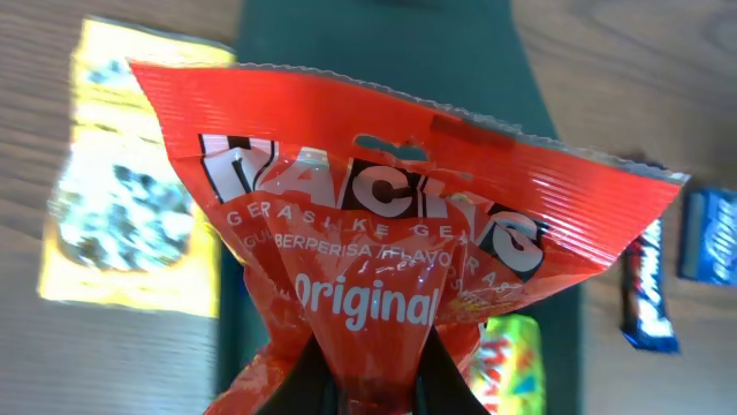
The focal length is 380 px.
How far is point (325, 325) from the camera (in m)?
0.072
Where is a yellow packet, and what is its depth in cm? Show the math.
Pixel: (131, 241)
Opposite edges: (127, 305), (156, 31)
Size in pixels = √((156 − 127)² + (305 − 31)²) = 276 px
Physical size ≈ 16.0 cm
Depth = focal length × physical size ÷ size in pixels = 380 × 16.0 ÷ 276 = 22.0 cm
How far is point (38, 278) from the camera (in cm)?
22.1
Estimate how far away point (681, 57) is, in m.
0.325
